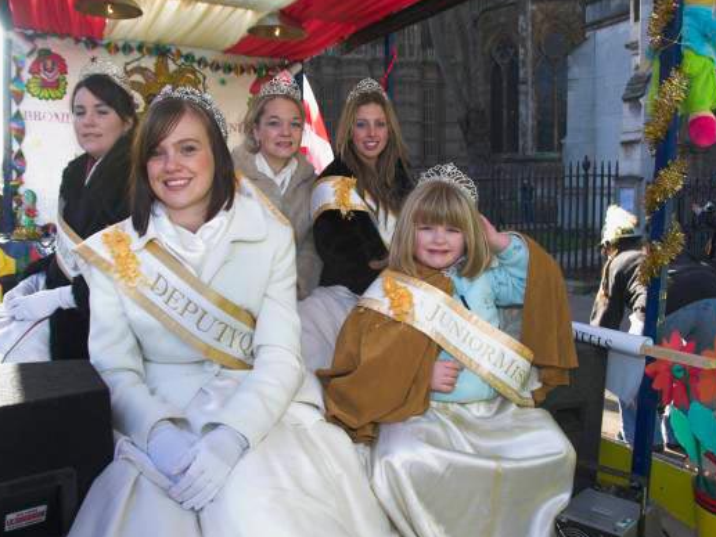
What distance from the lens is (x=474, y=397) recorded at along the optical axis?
8.74 feet

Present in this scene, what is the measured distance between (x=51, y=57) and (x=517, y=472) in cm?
552

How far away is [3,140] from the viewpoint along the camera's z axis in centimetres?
596

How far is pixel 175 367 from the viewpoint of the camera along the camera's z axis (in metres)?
2.41

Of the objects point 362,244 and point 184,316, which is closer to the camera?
point 184,316

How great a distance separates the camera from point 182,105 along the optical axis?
93.0 inches

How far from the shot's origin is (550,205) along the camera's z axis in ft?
44.1

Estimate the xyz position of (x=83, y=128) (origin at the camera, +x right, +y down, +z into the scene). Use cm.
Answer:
(-130, -67, 318)

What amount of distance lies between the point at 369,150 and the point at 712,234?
6.36 meters

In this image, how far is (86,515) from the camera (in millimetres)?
1808

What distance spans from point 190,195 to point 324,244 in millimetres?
1196

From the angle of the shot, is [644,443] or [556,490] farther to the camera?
[644,443]

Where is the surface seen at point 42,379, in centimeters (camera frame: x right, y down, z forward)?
(-92, 32, 196)

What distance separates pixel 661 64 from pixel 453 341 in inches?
58.7

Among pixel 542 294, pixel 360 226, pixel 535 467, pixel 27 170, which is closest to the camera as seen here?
pixel 535 467

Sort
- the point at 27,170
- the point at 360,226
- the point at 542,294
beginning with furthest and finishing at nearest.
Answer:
the point at 27,170
the point at 360,226
the point at 542,294

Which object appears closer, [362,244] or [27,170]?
[362,244]

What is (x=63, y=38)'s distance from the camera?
5.92m

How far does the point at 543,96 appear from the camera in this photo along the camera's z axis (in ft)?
78.2

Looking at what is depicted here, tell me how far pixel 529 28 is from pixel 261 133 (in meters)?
22.2

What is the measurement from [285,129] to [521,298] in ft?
5.20

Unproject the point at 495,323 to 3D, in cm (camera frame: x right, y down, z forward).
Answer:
(57, 23, 281)

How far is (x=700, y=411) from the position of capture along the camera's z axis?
2.54m
